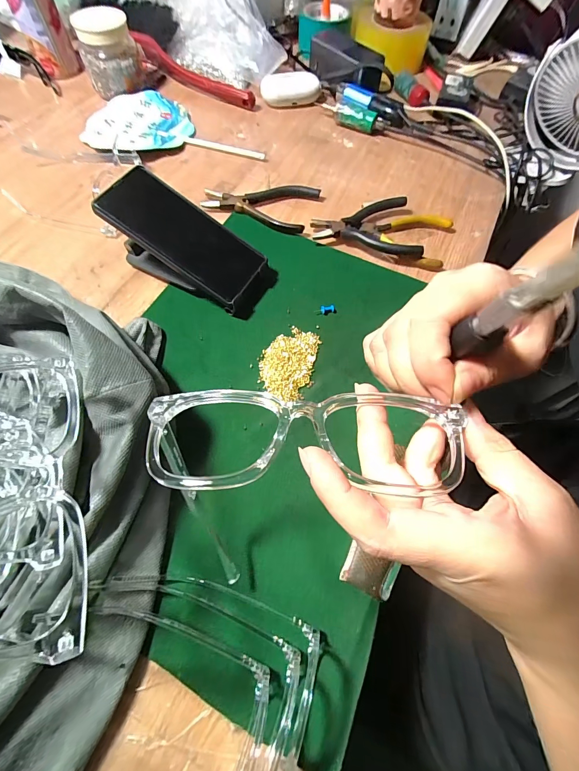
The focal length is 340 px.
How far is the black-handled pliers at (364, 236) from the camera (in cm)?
40.6
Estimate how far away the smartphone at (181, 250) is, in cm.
37.4
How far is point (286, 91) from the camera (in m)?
0.525
